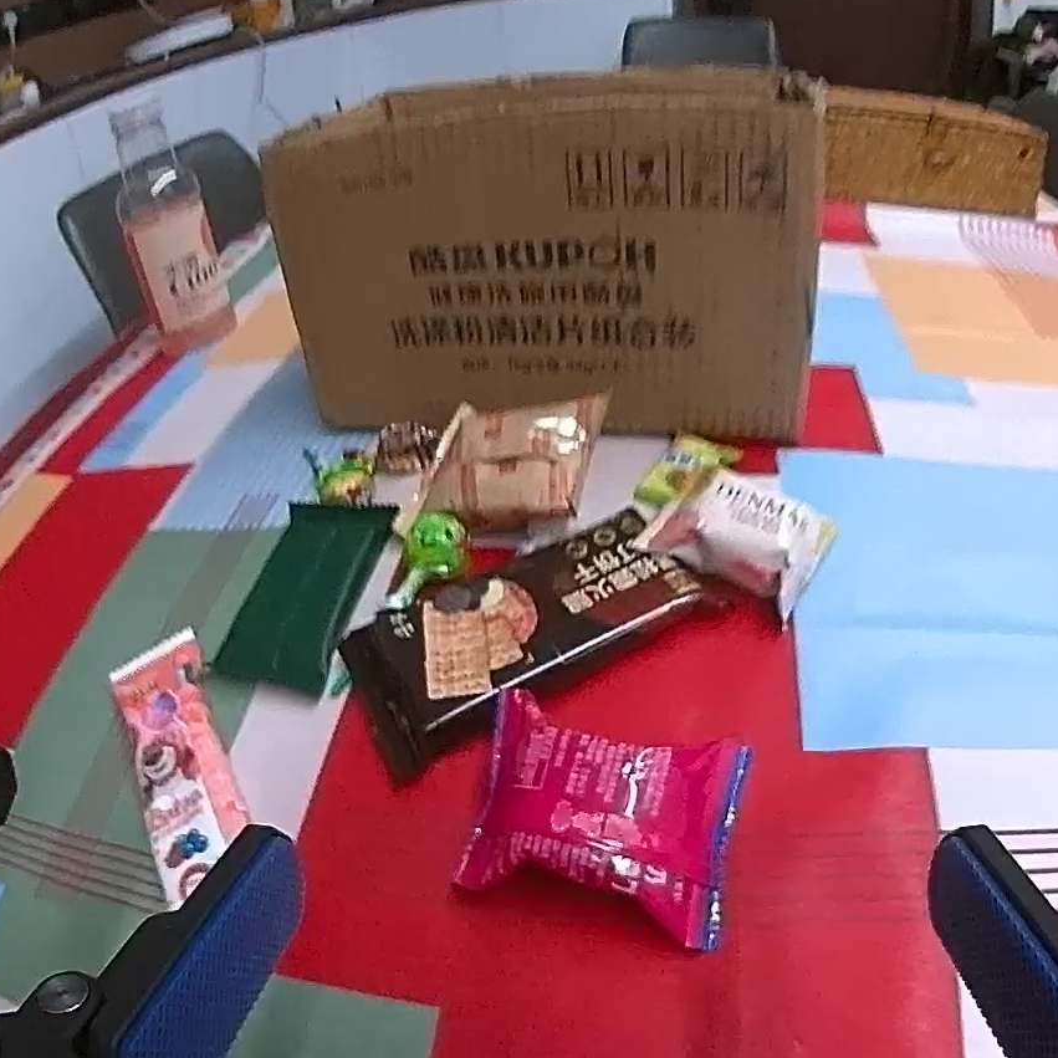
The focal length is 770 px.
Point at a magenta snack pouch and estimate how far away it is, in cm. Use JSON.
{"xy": [614, 814], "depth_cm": 18.4}
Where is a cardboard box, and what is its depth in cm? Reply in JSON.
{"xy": [511, 243], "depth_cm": 28.0}
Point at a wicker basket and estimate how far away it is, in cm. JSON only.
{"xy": [890, 147], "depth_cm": 56.0}
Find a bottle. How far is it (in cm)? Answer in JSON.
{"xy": [165, 225], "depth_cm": 40.9}
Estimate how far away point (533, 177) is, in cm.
25.8
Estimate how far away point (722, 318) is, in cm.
29.1
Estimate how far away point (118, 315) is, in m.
0.759
